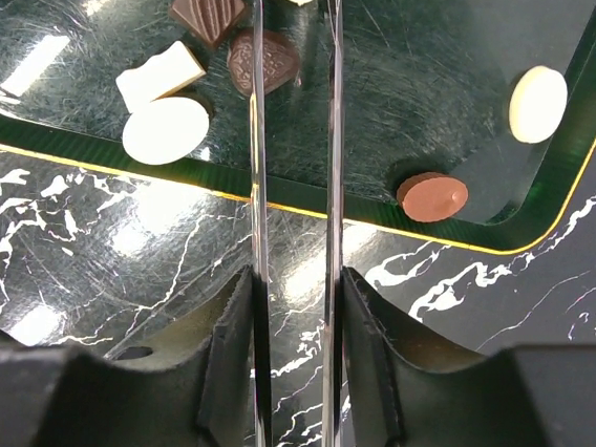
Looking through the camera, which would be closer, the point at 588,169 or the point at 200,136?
the point at 200,136

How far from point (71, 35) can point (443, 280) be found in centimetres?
24.0

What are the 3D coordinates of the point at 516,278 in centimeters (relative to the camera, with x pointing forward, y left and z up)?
(26.6, -14.3, -3.6)

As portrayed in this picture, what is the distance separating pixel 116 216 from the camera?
0.218m

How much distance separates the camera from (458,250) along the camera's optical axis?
0.828 feet

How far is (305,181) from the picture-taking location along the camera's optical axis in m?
0.220

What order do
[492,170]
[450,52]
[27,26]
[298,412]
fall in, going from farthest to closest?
[298,412]
[492,170]
[450,52]
[27,26]

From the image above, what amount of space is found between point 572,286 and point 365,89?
200 millimetres

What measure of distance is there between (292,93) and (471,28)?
96 millimetres

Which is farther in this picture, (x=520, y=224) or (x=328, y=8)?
(x=520, y=224)

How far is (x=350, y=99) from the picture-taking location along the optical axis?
20.7cm

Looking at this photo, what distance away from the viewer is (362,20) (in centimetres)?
19.5

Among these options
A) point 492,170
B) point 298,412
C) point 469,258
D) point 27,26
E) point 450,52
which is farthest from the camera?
point 298,412

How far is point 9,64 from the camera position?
184mm

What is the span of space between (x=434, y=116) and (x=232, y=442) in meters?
0.183

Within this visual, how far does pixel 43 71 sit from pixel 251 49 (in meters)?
0.096

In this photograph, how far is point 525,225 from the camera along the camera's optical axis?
0.237m

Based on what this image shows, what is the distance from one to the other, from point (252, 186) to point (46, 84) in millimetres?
105

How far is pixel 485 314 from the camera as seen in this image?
0.895 feet

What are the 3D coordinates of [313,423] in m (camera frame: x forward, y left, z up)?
(0.288, -0.011, -0.140)

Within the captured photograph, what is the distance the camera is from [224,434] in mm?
89

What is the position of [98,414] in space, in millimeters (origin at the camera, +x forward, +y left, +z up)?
(43, 21, -20)

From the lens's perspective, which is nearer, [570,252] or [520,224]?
[520,224]
